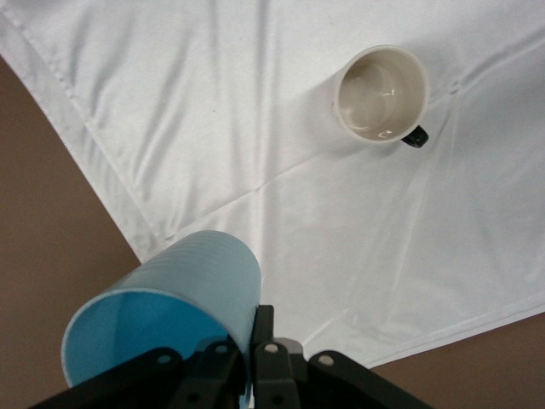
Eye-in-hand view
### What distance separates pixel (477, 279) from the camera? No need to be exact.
19 in.

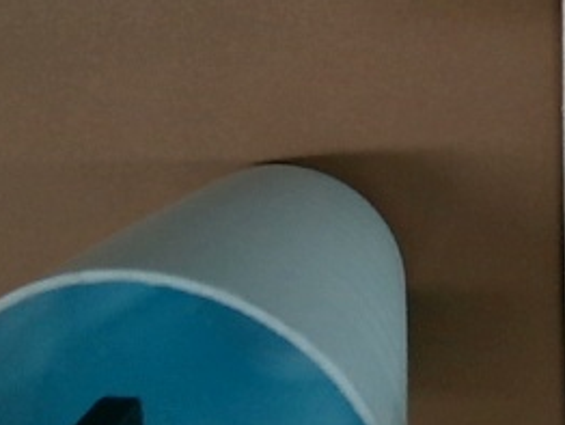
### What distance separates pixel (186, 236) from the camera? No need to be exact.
6 in.

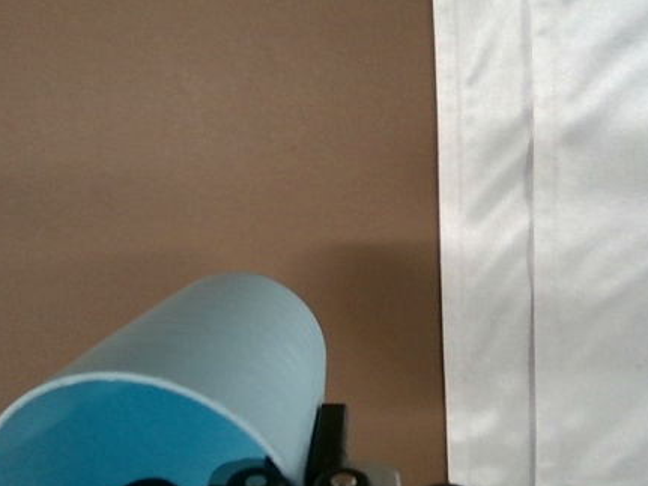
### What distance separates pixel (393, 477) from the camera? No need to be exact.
5 in.

